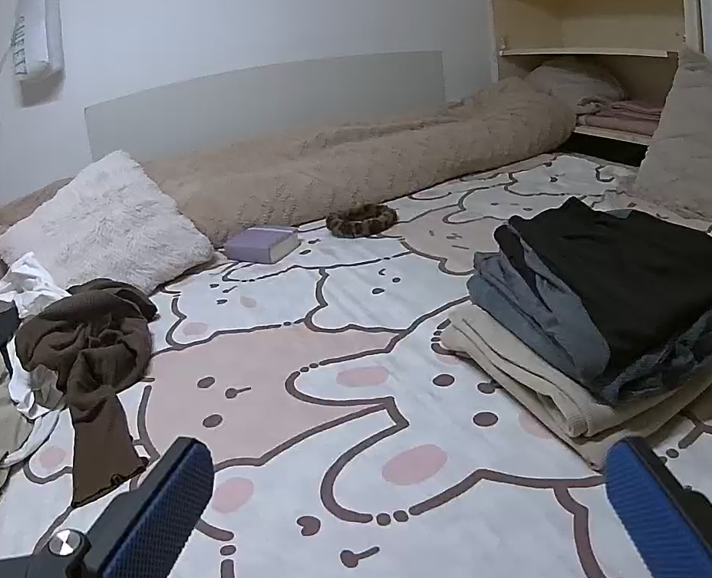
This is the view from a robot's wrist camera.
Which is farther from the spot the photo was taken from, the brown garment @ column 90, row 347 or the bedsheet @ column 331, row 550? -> The brown garment, it's more distant.
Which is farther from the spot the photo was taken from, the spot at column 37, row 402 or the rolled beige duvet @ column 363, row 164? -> The rolled beige duvet @ column 363, row 164, it's more distant.
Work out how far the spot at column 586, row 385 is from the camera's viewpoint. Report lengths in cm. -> The camera is 37 cm from the spot at column 586, row 385.
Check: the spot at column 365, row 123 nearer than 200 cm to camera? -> Yes
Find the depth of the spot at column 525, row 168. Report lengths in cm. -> Approximately 124 cm.
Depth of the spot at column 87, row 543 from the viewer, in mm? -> Estimated at 67 mm.
